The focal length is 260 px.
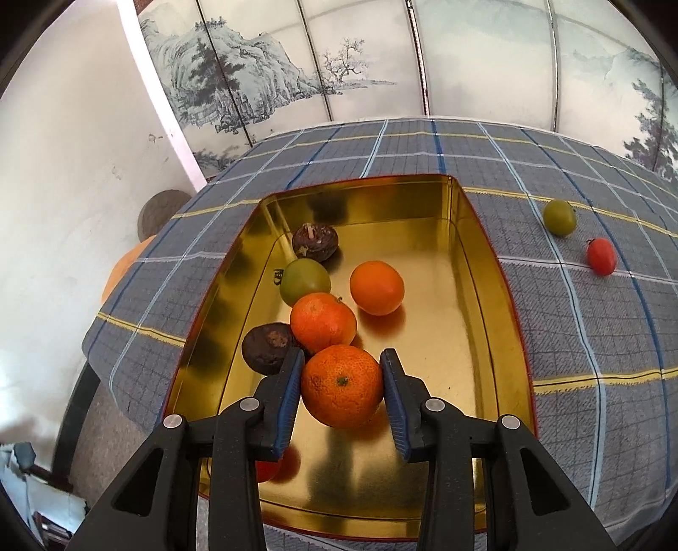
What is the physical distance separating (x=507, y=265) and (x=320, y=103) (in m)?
1.17

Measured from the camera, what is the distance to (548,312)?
14.4 cm

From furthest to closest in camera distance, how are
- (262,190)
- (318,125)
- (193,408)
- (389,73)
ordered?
(389,73), (318,125), (262,190), (193,408)

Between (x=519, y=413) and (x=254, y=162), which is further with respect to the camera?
(x=254, y=162)

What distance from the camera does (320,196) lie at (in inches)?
8.92

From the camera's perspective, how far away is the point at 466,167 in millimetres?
292

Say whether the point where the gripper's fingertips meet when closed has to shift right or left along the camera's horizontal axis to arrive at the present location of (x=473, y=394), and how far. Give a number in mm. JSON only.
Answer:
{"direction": "right", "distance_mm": 78}

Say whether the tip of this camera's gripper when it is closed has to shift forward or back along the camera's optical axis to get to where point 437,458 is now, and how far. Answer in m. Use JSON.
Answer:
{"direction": "back", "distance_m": 0.080}

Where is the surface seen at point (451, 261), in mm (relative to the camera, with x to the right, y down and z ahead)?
(90, -21, 195)

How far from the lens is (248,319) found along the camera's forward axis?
0.20m

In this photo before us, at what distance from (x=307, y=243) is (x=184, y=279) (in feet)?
0.52

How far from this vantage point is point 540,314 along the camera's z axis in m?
0.14

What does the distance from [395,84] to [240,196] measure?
2.567 feet

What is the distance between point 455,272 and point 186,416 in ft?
0.69

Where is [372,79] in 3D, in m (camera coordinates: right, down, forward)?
(0.125, -0.793, 0.757)

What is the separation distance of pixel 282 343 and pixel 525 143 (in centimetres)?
51.1

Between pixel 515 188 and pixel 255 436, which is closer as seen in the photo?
pixel 255 436

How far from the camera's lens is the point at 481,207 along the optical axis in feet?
0.76

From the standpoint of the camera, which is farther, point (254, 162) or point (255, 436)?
point (254, 162)

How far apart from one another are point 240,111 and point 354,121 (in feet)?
3.12

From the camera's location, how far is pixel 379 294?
15.9 cm

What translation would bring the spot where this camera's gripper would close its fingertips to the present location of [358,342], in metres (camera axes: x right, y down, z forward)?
(0.012, 0.002, 0.038)

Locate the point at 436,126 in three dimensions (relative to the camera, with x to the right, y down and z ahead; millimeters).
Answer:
(193, -323, 426)

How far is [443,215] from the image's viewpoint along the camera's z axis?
22.2 centimetres

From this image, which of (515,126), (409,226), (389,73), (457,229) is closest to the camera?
(457,229)

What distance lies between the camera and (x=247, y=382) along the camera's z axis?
164mm

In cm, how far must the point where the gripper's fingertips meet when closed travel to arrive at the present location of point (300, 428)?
5.5
